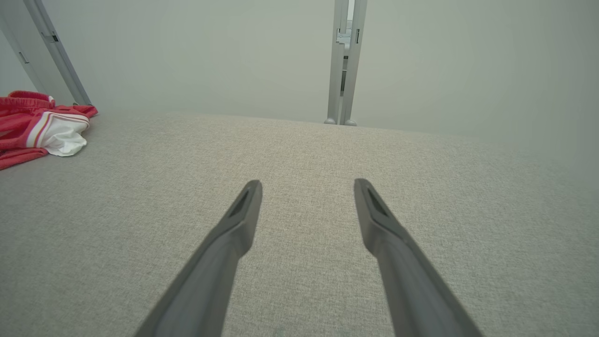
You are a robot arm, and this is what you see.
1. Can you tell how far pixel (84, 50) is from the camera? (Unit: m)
Close to 0.780 m.
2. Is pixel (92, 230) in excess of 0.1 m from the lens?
yes
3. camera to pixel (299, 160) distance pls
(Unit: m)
It's about 0.339 m away.
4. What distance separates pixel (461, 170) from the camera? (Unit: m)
It's 0.331 m away.
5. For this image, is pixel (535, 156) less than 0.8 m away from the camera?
yes
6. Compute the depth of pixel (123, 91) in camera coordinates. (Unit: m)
Looks like 0.854 m.
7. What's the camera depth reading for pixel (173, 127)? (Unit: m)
About 0.429 m.
